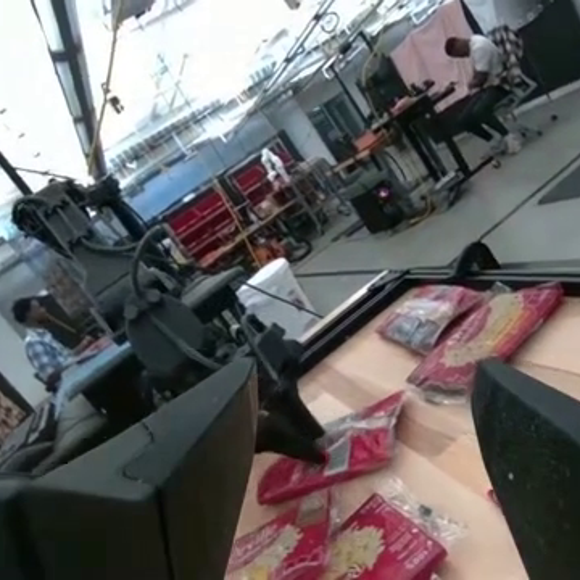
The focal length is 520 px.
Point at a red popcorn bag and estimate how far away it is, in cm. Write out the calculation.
Location: (503, 321)
Opposite edges: (426, 398), (538, 285)
Size in the image = √((538 - 426)² + (398 - 285)²) = 159 px
Real size ≈ 17.9 cm
Distance = focal length × real size / size in the image = 520 × 17.9 / 159 = 58.5 cm
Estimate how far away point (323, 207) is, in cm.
559.1
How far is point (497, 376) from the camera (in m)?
0.093
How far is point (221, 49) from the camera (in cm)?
507.2
